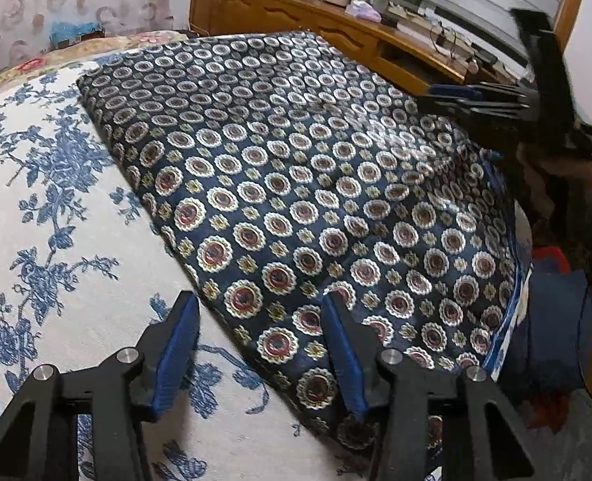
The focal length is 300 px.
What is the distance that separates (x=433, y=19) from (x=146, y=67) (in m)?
1.554

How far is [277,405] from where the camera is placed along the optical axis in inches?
4.19

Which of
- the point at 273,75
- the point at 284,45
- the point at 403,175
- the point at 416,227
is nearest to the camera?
the point at 416,227

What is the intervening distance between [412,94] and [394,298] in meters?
1.107

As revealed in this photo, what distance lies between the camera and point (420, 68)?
996mm

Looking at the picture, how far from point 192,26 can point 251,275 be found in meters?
2.197

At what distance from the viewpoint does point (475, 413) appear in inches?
2.25

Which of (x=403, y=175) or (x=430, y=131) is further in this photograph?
(x=430, y=131)

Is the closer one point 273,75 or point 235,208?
point 235,208

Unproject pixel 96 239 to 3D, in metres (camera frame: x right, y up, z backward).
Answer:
(-0.097, 0.000, -0.123)

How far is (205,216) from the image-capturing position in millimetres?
138

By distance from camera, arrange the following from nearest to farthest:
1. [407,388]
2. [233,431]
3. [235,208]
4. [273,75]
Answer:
[407,388] → [233,431] → [235,208] → [273,75]

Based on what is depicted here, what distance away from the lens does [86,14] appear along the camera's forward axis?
1.031 m

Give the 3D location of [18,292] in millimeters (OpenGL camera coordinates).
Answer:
(-126, -26, -92)

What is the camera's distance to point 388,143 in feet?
0.706

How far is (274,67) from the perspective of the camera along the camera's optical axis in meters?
0.239

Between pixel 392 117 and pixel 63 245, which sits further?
pixel 392 117

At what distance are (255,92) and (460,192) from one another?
6.93 inches

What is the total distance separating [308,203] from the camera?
0.162 m

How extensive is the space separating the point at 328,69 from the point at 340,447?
298 mm

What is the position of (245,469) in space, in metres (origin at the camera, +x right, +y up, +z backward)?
(-0.016, -0.086, -0.087)

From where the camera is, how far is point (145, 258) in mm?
126

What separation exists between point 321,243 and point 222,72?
6.65 inches
